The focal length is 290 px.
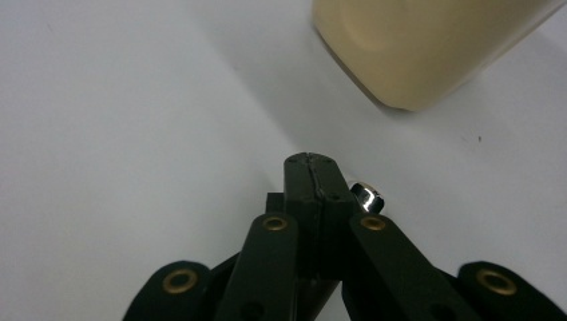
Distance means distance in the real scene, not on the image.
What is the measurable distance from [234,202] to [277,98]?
0.054 meters

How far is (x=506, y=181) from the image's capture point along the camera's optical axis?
0.140m

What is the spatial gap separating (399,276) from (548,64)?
19.5 cm

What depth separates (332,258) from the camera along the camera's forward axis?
0.255ft

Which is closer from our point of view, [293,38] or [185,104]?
[185,104]

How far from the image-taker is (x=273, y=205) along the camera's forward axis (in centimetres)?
8.6

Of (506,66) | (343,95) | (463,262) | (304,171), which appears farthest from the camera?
(506,66)

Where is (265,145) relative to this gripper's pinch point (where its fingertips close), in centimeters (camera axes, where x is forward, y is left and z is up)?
(1.8, 1.7, 1.3)

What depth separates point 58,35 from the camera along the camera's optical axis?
13.8 centimetres

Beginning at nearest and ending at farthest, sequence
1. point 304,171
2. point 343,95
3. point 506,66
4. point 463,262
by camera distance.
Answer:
point 304,171 → point 463,262 → point 343,95 → point 506,66

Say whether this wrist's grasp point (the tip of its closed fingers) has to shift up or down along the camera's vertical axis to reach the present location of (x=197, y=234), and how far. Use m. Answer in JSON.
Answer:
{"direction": "down", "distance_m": 0.023}

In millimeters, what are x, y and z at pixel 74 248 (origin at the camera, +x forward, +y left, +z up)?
(107, 77, -33)

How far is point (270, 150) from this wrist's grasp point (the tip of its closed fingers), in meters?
0.025

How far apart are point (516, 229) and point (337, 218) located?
0.357 ft

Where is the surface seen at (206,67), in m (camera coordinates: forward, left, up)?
(0.142, 0.037, 0.045)

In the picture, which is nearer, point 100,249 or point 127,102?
point 100,249

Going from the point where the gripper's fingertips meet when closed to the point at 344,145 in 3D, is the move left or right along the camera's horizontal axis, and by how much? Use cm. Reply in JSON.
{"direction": "right", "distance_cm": 2.0}

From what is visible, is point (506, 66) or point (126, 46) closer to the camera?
point (126, 46)

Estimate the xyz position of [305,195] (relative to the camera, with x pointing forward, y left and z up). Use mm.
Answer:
(78, -6, -10)

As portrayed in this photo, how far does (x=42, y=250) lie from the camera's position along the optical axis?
10.5 cm

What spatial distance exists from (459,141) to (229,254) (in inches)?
4.82

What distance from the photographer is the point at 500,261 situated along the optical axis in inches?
4.92

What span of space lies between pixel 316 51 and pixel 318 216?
0.346 feet

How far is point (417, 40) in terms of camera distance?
0.338ft

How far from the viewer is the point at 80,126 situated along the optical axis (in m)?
0.123

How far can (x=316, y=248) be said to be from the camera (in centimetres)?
7.8
